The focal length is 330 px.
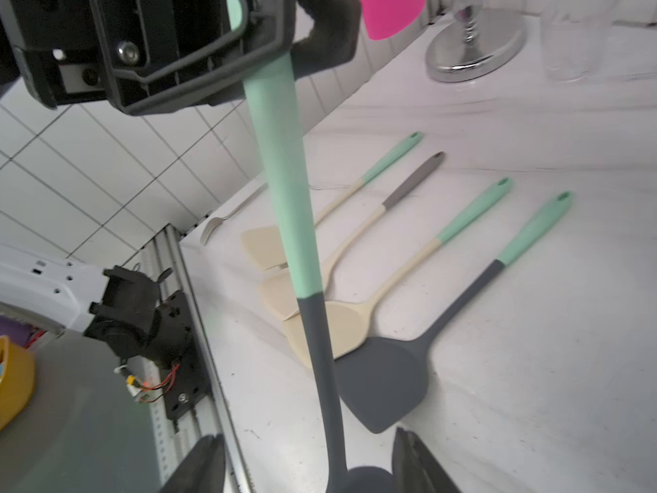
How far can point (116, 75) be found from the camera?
0.121 m

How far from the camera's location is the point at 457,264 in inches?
15.32

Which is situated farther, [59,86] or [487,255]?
[487,255]

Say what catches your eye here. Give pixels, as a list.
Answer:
- clear cup (576,32)

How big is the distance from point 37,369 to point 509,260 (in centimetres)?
83.7

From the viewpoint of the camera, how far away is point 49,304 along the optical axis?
34.0 centimetres

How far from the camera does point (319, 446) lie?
0.337m

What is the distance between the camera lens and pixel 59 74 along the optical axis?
12.5 cm

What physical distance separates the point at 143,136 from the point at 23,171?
196mm

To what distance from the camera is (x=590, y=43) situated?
0.441 m

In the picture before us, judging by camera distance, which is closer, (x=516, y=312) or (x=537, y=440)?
(x=537, y=440)

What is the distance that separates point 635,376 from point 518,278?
112 mm

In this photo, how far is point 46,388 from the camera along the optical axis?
22.22 inches

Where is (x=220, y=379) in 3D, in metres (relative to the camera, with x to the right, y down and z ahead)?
(-0.147, 0.167, 0.430)

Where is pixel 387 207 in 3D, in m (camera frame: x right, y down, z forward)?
(0.079, -0.049, 0.468)

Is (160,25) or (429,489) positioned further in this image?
(160,25)

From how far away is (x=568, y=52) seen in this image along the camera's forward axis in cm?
45.5

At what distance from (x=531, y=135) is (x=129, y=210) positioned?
690 millimetres
